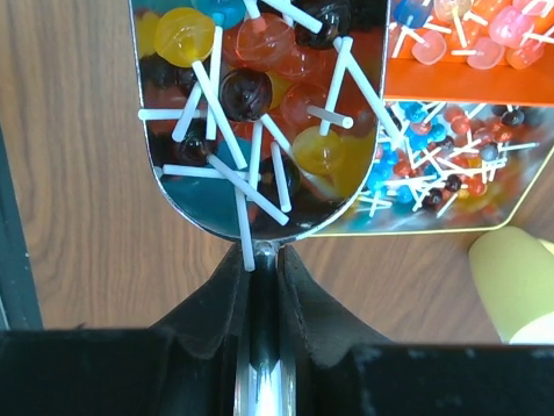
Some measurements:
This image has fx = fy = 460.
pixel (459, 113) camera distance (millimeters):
336
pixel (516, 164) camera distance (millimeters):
348
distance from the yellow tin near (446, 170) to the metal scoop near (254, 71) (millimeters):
274
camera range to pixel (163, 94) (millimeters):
121
